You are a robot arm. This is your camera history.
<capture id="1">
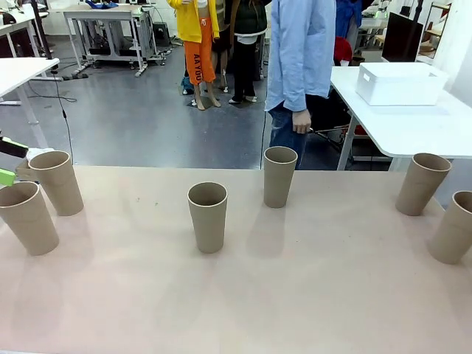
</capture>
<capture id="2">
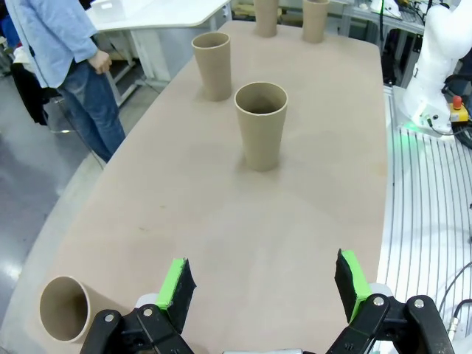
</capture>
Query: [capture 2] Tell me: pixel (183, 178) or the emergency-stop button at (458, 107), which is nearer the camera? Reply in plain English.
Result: The closer one is pixel (183, 178).
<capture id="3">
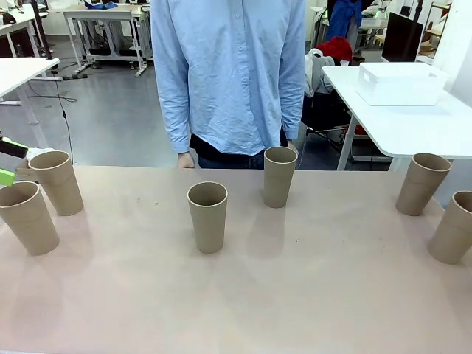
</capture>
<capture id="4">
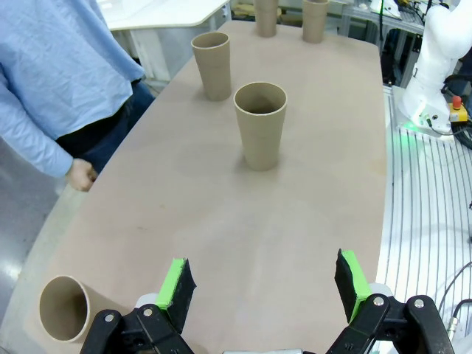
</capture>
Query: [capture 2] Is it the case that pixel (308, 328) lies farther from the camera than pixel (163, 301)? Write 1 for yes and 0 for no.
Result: 1
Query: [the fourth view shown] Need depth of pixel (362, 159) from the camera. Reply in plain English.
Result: Looks like 0.529 m.
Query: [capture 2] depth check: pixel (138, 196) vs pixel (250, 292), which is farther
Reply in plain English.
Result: I'd go with pixel (138, 196).
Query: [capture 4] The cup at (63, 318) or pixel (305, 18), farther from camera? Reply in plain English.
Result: Pixel (305, 18), it's more distant.
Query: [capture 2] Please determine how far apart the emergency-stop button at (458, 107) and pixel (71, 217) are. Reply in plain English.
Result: The distance is about 2.159 m.
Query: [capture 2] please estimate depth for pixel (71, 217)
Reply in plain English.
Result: Pixel (71, 217) sits about 1.547 m away.
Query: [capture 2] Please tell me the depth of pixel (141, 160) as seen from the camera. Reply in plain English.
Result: The depth is 0.571 m.
